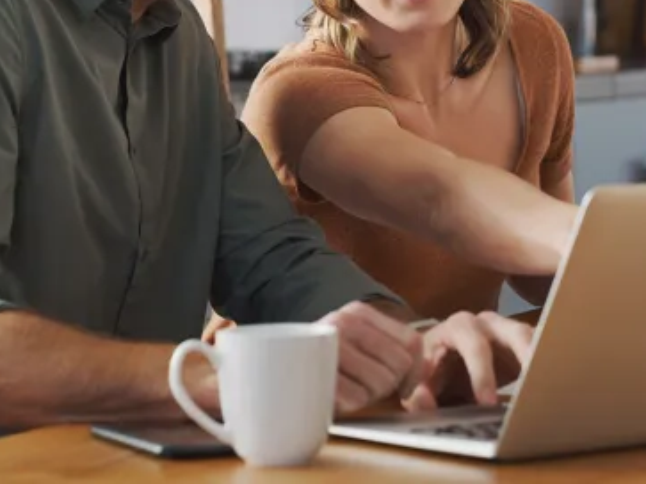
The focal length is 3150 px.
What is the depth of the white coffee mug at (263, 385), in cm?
262.7
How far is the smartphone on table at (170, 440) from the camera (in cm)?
271.4
